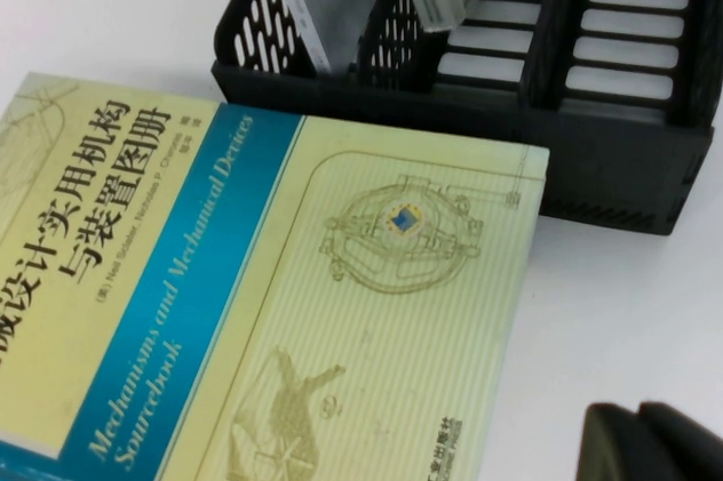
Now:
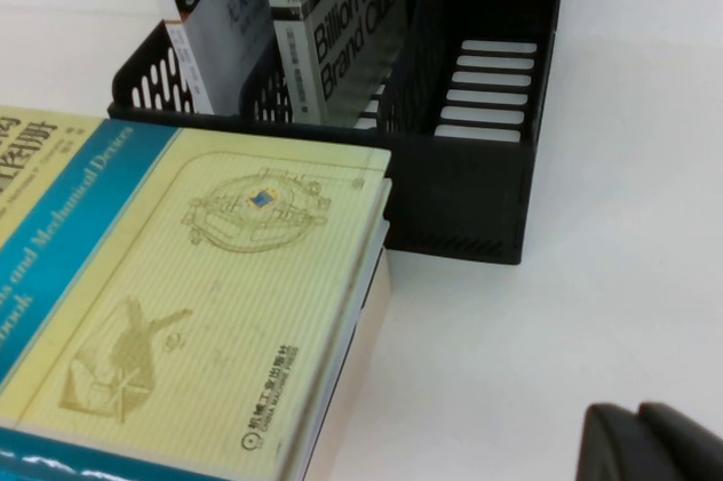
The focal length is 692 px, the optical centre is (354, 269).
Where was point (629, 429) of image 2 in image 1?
on the gripper
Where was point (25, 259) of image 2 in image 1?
[167, 296]
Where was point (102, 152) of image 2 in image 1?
[224, 152]
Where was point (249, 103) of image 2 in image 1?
[371, 57]
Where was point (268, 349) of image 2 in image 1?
[429, 421]
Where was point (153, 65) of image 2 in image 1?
[254, 0]
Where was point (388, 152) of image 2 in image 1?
[546, 152]
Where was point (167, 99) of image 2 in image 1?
[269, 34]
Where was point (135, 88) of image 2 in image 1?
[237, 35]
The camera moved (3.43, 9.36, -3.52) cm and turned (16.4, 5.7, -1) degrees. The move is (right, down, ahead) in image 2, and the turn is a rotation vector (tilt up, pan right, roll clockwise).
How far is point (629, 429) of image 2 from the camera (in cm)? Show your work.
Match in image 1: it moves with the camera, so can't triangulate
Estimated depth ~ 10.3 cm
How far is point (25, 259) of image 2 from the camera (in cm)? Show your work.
Match in image 1: (167, 296)
Lens distortion: small
With the camera's turn undone = (167, 296) rotated by (-16.4, -5.7, 1) degrees = (75, 503)
Shift in y = 503 - 259 = 244 px
Pixels from centre = 503 - 269 = 234 px
Depth = (focal length * move down - pixels from centre * move ahead) / shift = (692 * 9.36 - 234 * (-3.52)) / 244 = (6477.12 - (-823.68)) / 244 = 7300.8 / 244 = 29.9 cm
